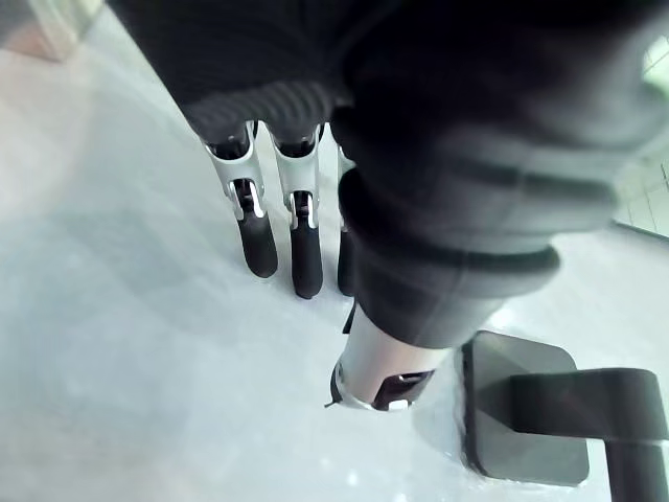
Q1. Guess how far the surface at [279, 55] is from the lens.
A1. 5.9 centimetres

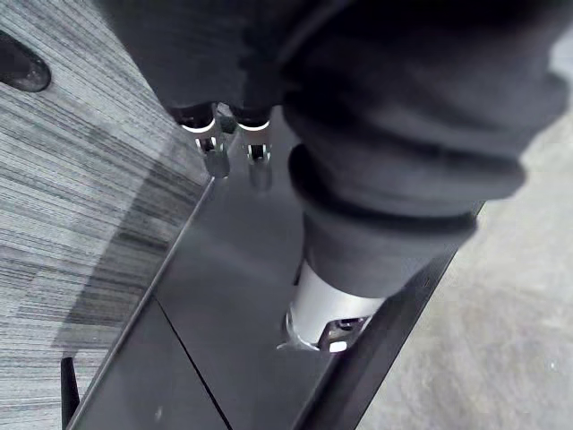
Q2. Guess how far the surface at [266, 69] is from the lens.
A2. 6.5 centimetres

